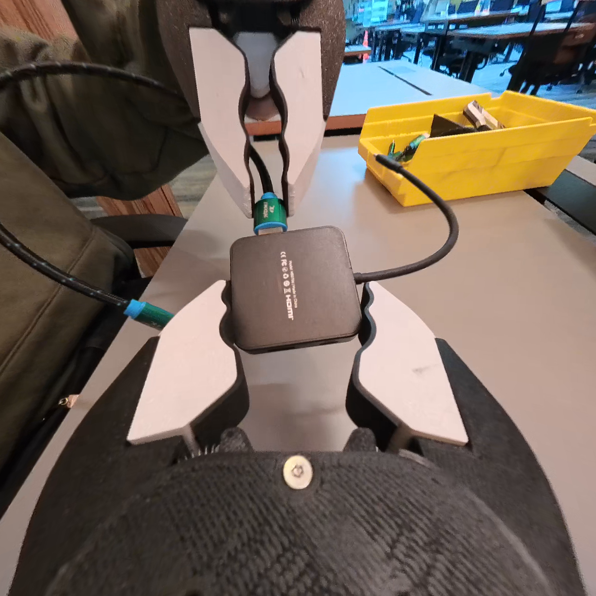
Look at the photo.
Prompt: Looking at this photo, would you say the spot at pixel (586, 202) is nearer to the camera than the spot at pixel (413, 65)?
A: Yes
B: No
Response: A

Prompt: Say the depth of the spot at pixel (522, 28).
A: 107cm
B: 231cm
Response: B

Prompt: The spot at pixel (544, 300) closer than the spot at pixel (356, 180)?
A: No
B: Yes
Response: B

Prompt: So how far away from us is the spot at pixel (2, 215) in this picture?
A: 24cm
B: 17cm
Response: A

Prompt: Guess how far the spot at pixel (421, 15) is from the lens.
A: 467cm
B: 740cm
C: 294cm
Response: A

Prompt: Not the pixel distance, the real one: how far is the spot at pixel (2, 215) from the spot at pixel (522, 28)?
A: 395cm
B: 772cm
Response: A

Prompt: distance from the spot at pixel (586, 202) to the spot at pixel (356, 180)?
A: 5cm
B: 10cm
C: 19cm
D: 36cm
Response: D

